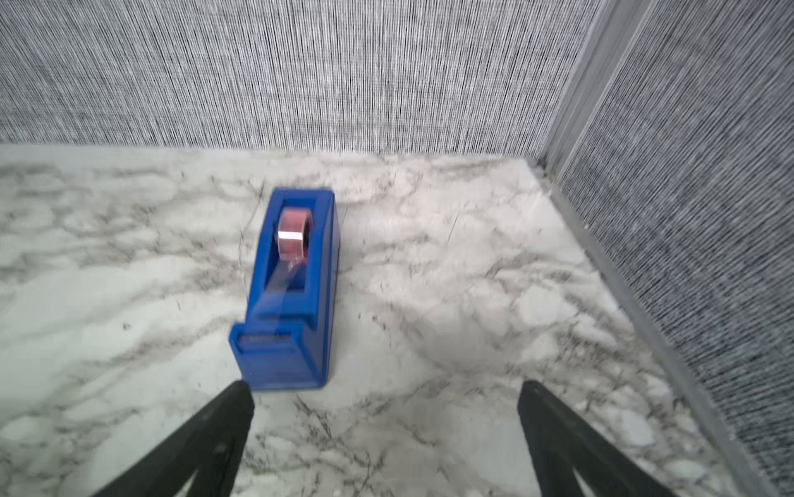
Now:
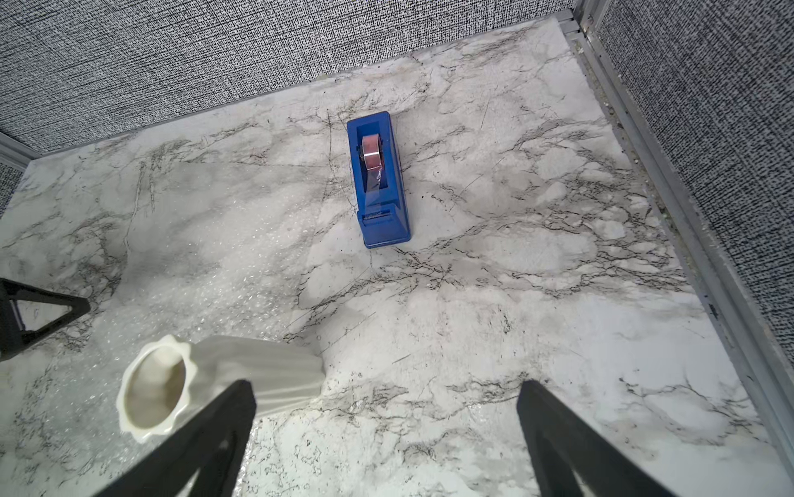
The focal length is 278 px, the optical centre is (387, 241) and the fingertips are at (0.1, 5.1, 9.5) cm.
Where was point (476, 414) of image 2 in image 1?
out of view
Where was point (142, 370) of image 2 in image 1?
out of view
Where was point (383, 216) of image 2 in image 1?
[277, 341]
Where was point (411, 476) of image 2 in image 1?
out of view
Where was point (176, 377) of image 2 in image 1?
out of view
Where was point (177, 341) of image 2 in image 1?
out of view
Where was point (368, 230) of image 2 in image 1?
[247, 361]
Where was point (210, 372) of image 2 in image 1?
out of view
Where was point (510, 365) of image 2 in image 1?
out of view
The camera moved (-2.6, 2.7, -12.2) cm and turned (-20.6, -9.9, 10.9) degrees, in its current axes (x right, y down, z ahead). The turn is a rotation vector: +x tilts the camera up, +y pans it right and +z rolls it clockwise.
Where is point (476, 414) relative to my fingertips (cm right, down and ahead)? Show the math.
Match in image 1: out of view, so can't triangulate
Depth by eye ≈ 27.9 cm
Right of the camera ≈ 9.0 cm
Down from the camera ≈ 16.2 cm
From the fingertips = (right, down, depth) - fingertips = (9.0, 16.2, 27.9) - (0.1, 5.1, 9.5) = (8.9, 11.1, 18.4) cm
Between the fingers? no
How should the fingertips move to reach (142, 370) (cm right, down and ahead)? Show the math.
Match in image 1: out of view, so can't triangulate
Depth by eye ≈ 17.4 cm
Right of the camera ≈ -15.4 cm
Down from the camera ≈ 7.6 cm
From the fingertips = (right, down, depth) - fingertips = (-15.4, 7.6, 17.4) - (0.1, 5.1, 9.5) = (-15.5, 2.5, 7.9) cm
Between the fingers? no
